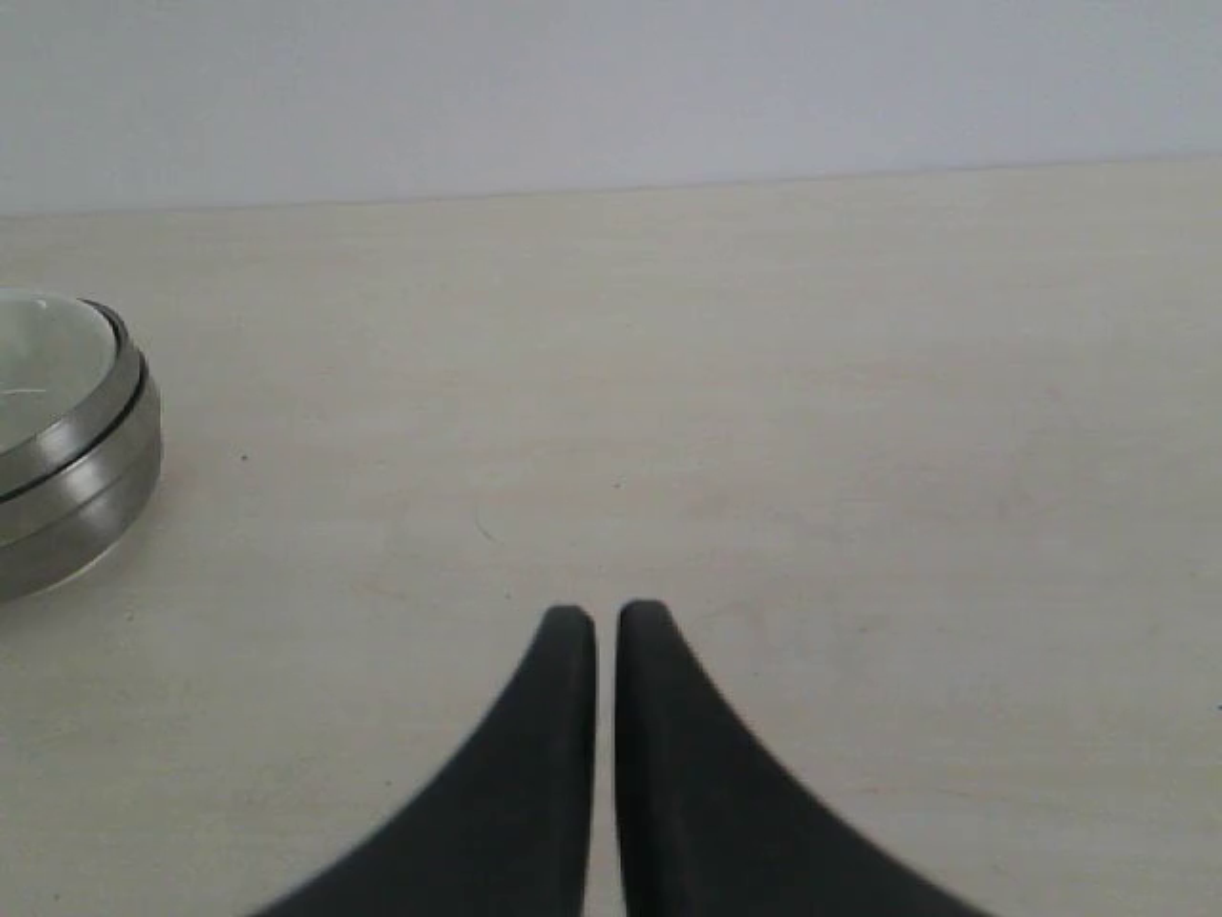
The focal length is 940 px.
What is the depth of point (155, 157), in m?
0.677
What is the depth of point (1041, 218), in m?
0.573
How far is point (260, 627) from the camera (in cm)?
36.1
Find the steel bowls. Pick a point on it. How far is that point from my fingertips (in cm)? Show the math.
Where the fingertips would meet: at (604, 669), depth ≈ 12.0 cm
Steel bowls: at (77, 488), depth ≈ 35.8 cm
Ahead = object depth - fingertip depth = 35.8 - 12.0 = 23.8 cm
Right of the fingertips ≈ -19.9 cm
Down from the fingertips ≈ -0.6 cm
Total distance = √(ahead² + right² + down²) = √(23.8² + (-19.9)² + (-0.6)²) = 31.0 cm
